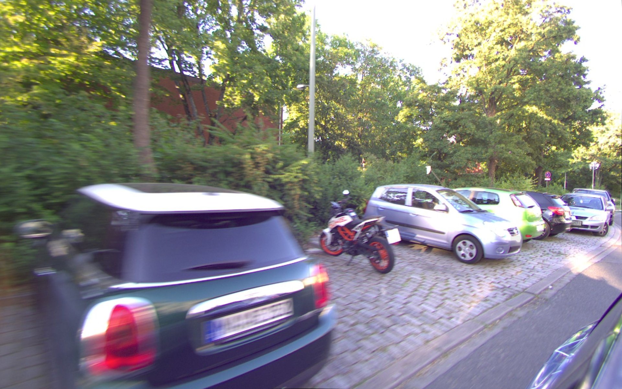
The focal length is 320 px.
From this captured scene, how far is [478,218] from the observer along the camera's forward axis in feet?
21.0

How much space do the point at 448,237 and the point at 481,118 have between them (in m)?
11.7

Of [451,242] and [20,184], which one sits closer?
[20,184]

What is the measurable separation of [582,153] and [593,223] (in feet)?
127

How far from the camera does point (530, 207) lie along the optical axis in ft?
26.4

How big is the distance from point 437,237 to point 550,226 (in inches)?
202

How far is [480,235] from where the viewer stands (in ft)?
20.6

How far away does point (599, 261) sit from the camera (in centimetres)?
718

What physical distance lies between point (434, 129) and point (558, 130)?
870 cm

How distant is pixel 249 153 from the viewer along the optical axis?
6.65 meters

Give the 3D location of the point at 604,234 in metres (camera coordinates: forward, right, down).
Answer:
(11.17, 10.32, 1.47)

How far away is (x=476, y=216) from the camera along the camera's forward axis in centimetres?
644

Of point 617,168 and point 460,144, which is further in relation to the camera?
point 617,168

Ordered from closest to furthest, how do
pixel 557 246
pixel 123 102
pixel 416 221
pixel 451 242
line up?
pixel 123 102 → pixel 451 242 → pixel 416 221 → pixel 557 246

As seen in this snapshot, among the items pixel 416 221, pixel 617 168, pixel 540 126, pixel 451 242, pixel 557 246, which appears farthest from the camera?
pixel 617 168

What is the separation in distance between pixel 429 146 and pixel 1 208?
1592 centimetres

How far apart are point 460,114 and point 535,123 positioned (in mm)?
5445

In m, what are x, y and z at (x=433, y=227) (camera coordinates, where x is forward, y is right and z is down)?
(7.04, 2.78, 0.78)

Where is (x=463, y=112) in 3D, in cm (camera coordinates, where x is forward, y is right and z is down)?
(1474, 718, -345)

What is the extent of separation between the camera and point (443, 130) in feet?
49.4

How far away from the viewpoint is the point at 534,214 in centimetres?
806

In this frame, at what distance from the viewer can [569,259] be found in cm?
726

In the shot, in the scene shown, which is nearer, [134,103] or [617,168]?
[134,103]
